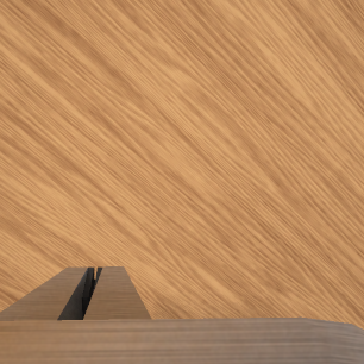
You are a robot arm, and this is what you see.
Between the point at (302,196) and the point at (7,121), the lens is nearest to the point at (7,121).
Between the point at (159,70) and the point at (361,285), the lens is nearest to the point at (159,70).
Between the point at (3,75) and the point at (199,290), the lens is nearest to the point at (3,75).
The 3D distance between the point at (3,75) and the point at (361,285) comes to 13 in.
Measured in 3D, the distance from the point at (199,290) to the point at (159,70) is 7 in.
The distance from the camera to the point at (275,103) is 11 in.
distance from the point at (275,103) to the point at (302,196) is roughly 3 in
